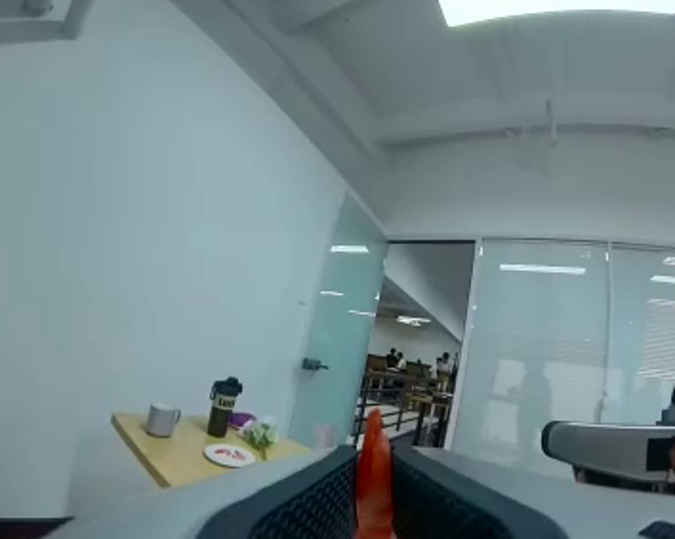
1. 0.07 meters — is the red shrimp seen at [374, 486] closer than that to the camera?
No.
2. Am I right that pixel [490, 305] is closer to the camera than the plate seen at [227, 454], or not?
No.
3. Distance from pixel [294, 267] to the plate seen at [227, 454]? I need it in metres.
1.32 meters.
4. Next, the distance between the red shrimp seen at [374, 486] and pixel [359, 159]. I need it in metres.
3.09 meters.
